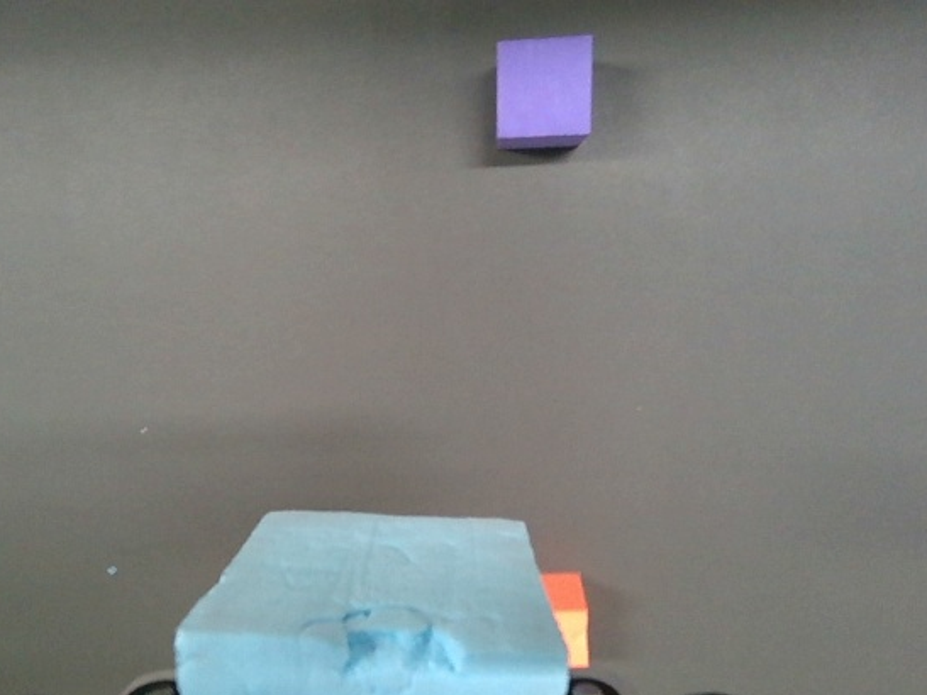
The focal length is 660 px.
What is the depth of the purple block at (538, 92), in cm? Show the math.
Actual size ≈ 6.0 cm
Edge pixels: (497, 92), (590, 92)
Size in the image = 590 - 497 = 93 px
Distance from the camera = focal length * actual size / size in the image = 660 * 6.0 / 93 = 42.6 cm
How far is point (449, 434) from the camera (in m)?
0.552
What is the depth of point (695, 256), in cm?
49.4
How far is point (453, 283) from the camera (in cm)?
52.1
